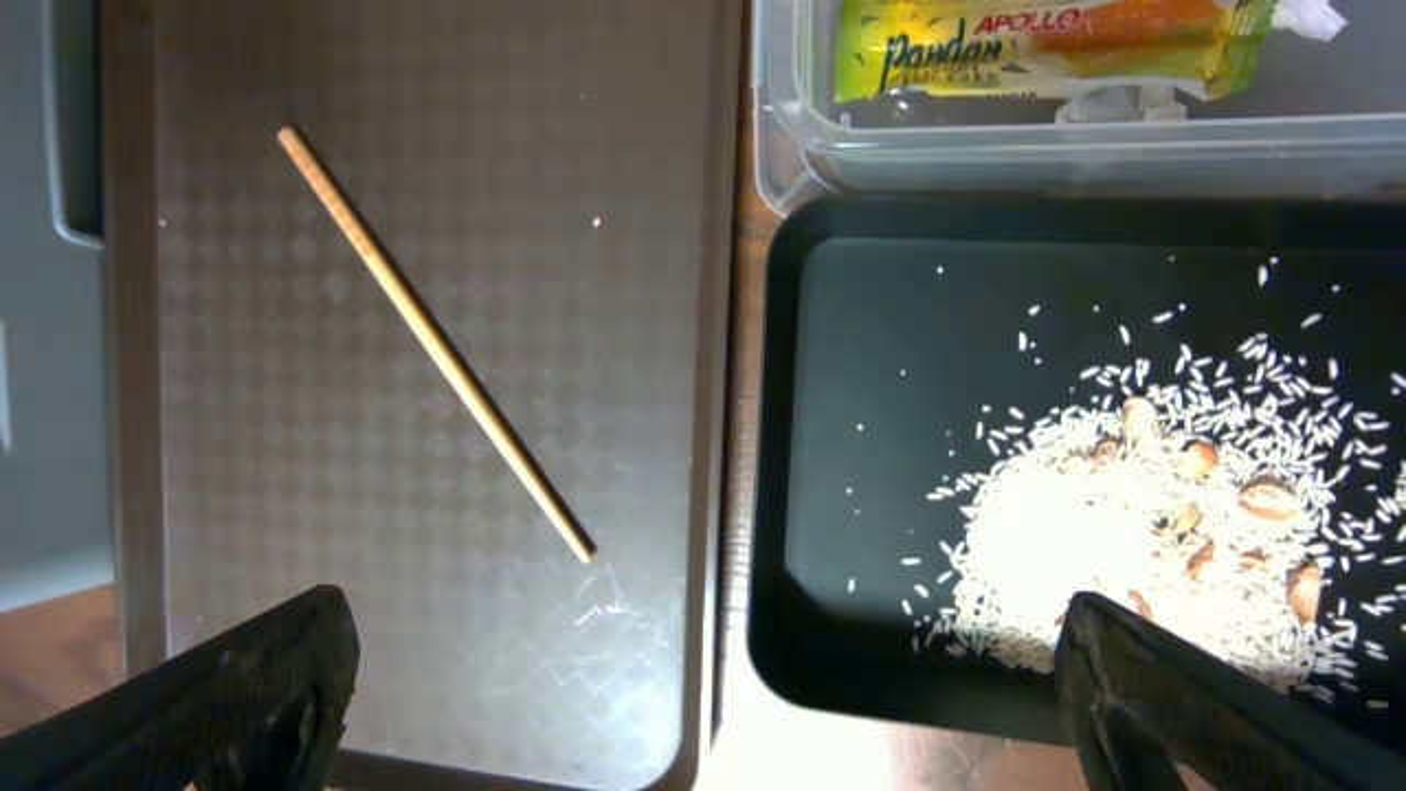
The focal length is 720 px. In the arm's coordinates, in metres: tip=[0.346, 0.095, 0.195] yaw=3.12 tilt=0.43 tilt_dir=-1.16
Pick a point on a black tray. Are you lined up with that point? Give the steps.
Black tray: pixel (879, 440)
Spot straight below the gripper: (790, 457)
Gap right in the picture ≈ 0.036 m
Gap up in the picture ≈ 0.008 m
Picture right, in the arm's axes = (cos(yaw), sin(yaw)) = (cos(3.12), sin(3.12)) = (-1.000, 0.022)
Picture up, in the arm's axes = (-sin(yaw), cos(yaw)) = (-0.022, -1.000)
Move = gap right * picture right + gap up * picture up = 0.036 * (-1.000, 0.022) + 0.008 * (-0.022, -1.000) = (-0.036, -0.007) m
Target = tip + move = (0.346, 0.095) + (-0.036, -0.007) = (0.310, 0.088) m
Distance to move = sqrt((-0.036)^2 + (-0.007)^2) = 0.037 m
Lined up (within 0.02 m)? 0.037 >= 0.02, so no
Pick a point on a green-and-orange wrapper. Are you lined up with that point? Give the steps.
Green-and-orange wrapper: pixel (1035, 49)
Spot straight below the gripper: (790, 457)
Gap right in the picture ≈ 0.084 m
Gap up in the picture ≈ 0.147 m
Picture right, in the arm's axes = (cos(yaw), sin(yaw)) = (cos(3.12), sin(3.12)) = (-1.000, 0.022)
Picture up, in the arm's axes = (-sin(yaw), cos(yaw)) = (-0.022, -1.000)
Move = gap right * picture right + gap up * picture up = 0.084 * (-1.000, 0.022) + 0.147 * (-0.022, -1.000) = (-0.087, -0.145) m
Target = tip + move = (0.346, 0.095) + (-0.087, -0.145) = (0.259, -0.050) m
Distance to move = sqrt((-0.087)^2 + (-0.145)^2) = 0.169 m
Lined up (within 0.02 m)? 0.169 >= 0.02, so no
